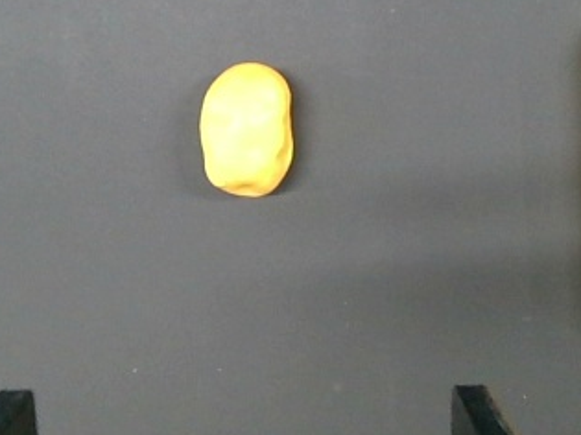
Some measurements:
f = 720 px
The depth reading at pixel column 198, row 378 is 575 millimeters.
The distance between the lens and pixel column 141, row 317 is 563 millimeters.
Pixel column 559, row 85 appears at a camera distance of 513 millimeters.
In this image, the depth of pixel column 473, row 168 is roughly 530 millimeters.
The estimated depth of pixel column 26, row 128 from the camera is 529 millimeters.
